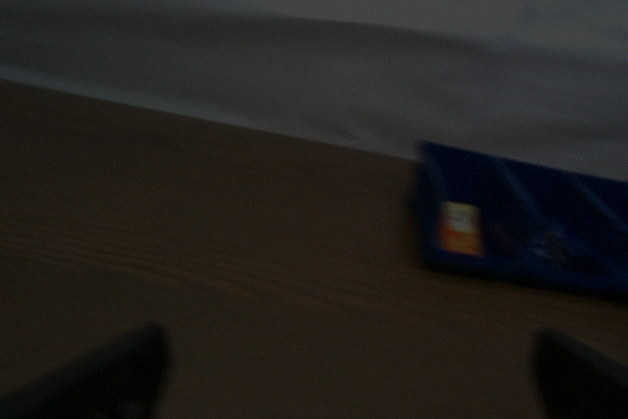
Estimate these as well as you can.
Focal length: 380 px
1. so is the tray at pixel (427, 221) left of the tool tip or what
no
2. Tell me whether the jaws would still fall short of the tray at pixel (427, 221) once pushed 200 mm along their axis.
yes
